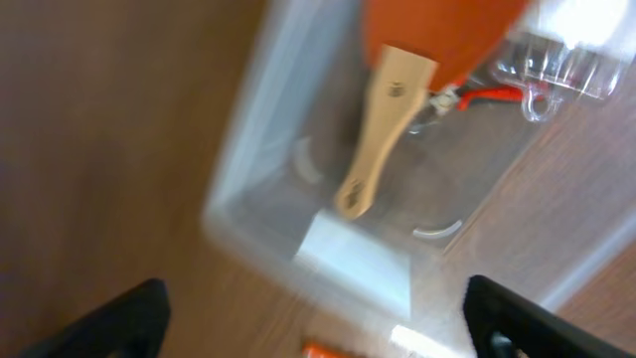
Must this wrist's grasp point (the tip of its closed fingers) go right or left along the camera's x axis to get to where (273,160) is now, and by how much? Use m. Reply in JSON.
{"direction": "left", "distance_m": 0.039}

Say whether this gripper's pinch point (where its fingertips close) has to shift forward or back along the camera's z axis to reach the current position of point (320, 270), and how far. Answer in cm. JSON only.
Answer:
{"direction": "forward", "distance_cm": 11.4}

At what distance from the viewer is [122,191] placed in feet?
1.092

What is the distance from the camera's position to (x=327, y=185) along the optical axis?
281 mm

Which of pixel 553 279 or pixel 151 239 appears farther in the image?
pixel 151 239

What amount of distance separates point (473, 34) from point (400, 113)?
0.062 metres

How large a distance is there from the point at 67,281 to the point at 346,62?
42.6 cm

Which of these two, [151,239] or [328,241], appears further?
[151,239]

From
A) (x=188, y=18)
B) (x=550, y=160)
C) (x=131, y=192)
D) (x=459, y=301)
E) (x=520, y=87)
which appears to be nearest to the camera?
(x=520, y=87)

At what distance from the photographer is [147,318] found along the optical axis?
8.4 cm

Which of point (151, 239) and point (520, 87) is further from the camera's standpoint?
point (151, 239)

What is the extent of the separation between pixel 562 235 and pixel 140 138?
1.238 ft

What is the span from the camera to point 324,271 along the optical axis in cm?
21.0

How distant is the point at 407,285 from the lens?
295 mm

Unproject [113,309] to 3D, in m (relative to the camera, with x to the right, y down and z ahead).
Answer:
(-0.046, 0.029, 0.072)

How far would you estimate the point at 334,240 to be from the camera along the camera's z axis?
0.794 ft

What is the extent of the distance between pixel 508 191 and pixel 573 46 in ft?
0.373

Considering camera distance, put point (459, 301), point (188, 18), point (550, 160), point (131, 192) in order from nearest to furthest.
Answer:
point (550, 160) < point (188, 18) < point (459, 301) < point (131, 192)

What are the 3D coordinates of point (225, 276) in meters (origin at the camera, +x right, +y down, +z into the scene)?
(-0.099, 0.102, 0.337)

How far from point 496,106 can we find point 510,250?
0.119 m

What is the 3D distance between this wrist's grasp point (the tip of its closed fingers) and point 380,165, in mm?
163

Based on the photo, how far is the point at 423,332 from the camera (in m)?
0.307

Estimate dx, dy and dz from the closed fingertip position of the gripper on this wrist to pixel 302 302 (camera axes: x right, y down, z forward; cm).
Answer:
(-1.6, 9.1, 23.1)

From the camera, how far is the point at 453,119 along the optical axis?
0.243 meters

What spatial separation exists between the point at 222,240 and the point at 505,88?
0.277 m

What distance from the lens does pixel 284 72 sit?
0.259 metres

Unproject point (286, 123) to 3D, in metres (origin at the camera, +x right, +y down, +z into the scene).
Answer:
(-0.027, -0.047, 0.272)
